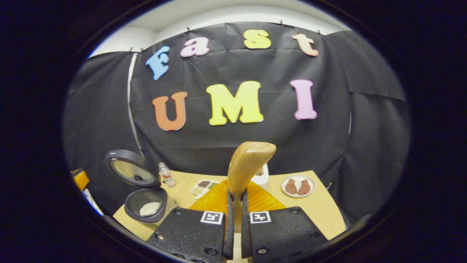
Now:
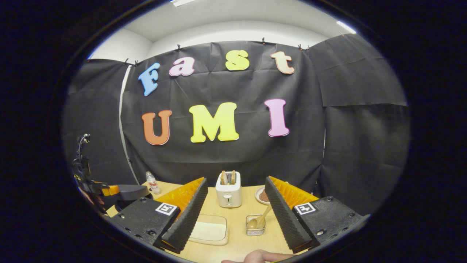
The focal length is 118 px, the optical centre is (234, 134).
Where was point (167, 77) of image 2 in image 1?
[179, 58]
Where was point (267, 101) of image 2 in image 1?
[293, 81]
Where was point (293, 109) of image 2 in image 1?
[320, 92]
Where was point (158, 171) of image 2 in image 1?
[173, 159]
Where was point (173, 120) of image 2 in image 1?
[189, 102]
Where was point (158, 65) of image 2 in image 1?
[167, 48]
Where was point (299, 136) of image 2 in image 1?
[326, 121]
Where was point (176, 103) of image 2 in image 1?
[191, 84]
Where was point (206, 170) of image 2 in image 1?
[228, 155]
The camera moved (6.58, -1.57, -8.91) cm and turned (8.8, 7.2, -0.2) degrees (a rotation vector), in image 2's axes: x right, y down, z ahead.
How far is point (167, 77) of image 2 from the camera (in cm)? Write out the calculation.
Match in image 1: (179, 58)
Lens distortion: too large to triangulate
Estimated depth ≈ 79.7 cm
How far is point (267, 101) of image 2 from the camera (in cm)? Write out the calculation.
Match in image 1: (293, 81)
Lens distortion: too large to triangulate
Estimated depth ≈ 84.5 cm
